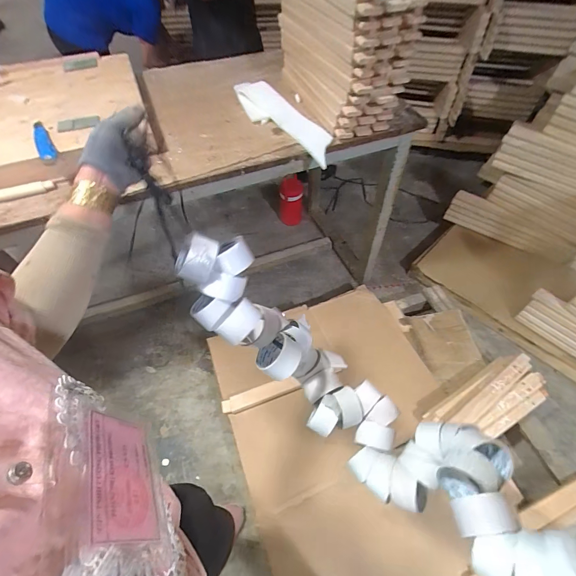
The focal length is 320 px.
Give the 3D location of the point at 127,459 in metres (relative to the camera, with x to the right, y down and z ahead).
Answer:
(-0.107, 0.115, 0.213)

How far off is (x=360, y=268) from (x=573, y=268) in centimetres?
78.9

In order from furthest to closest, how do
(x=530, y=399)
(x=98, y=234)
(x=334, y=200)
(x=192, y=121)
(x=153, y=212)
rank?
1. (x=334, y=200)
2. (x=153, y=212)
3. (x=530, y=399)
4. (x=192, y=121)
5. (x=98, y=234)

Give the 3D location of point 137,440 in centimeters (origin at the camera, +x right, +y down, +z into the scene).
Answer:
(-10.9, 11.1, 23.0)

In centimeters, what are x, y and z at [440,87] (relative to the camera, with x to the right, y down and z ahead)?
(107.2, -140.6, 223.1)

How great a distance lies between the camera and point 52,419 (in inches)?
7.43

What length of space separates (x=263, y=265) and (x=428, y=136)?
1.72m

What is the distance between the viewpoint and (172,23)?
6.008 feet

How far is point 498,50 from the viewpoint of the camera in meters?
2.10

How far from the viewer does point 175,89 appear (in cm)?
106.8

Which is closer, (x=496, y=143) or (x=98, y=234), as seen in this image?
(x=98, y=234)

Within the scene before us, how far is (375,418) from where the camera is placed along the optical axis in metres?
0.68

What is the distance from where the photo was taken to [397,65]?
2.606 feet

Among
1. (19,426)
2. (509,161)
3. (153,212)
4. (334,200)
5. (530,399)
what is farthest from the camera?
(334,200)

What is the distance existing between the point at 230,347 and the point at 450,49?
7.621 ft

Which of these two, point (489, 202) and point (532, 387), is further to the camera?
point (489, 202)

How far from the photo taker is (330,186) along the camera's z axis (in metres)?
2.13

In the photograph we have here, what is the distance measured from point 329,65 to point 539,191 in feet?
4.10

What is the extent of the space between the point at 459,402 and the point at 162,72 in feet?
5.03

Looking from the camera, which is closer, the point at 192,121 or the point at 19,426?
the point at 19,426

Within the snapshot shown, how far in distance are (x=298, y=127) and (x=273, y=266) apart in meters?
0.82

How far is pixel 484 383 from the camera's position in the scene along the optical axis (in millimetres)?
1090

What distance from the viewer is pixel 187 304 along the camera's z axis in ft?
5.00
